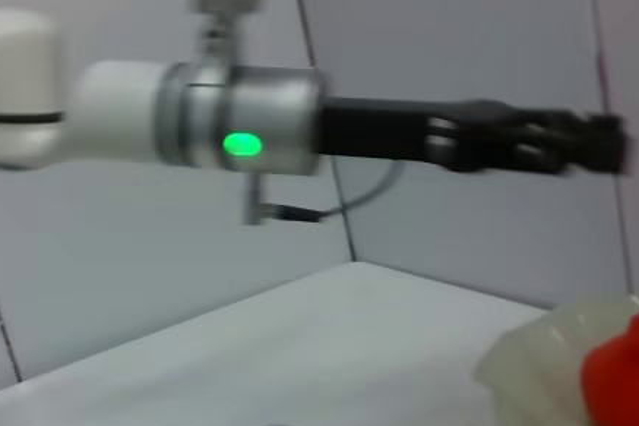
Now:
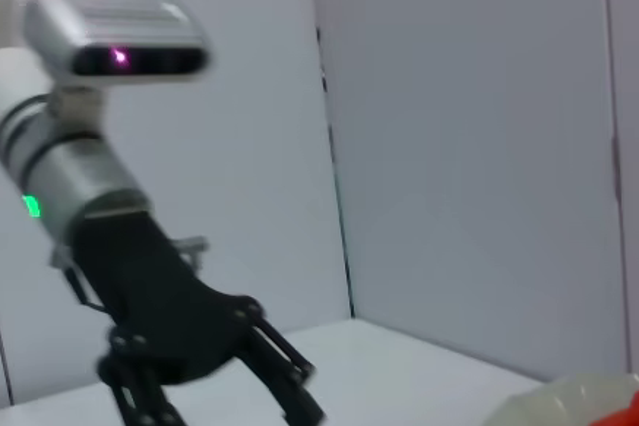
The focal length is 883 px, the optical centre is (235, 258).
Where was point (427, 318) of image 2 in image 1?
[426, 255]
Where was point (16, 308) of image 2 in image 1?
[11, 286]
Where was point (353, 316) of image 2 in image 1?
[353, 260]
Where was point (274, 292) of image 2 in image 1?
[270, 243]
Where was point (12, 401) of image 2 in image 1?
[20, 379]
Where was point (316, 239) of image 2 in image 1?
[308, 185]
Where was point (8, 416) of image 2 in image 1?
[14, 395]
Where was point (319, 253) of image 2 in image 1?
[312, 200]
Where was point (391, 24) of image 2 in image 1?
out of view
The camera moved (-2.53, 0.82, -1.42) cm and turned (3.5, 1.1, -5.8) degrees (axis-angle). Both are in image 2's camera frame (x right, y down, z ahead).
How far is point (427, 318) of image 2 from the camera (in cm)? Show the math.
Same point in image 1: (426, 255)
Lens distortion: small
Corrected for the turn = (426, 255) rotated by (-3.5, -1.1, 5.8) degrees = (405, 327)
Disparity in x = 405 − 427 = -22 px
Pixels from centre = 405 − 235 = 170 px
Depth = (focal length × move right − pixels from centre × move ahead) / disparity = (883 × (-2.53) − 170 × (-1.42)) / (-22) = (-2233.99 − (-241.4)) / (-22) = -1992.59 / (-22) = 90.6 cm
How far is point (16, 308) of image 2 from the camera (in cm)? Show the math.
Same point in image 1: (11, 286)
Lens distortion: small
Corrected for the turn = (11, 286) rotated by (-3.5, -1.1, 5.8) degrees = (-12, 316)
Disparity in x = -12 − 16 = -28 px
Pixels from centre = -12 − 235 = -247 px
Depth = (focal length × move right − pixels from centre × move ahead) / disparity = (883 × (-2.53) − (-247) × (-1.42)) / (-28) = (-2233.99 − 350.74) / (-28) = -2584.73 / (-28) = 92.3 cm
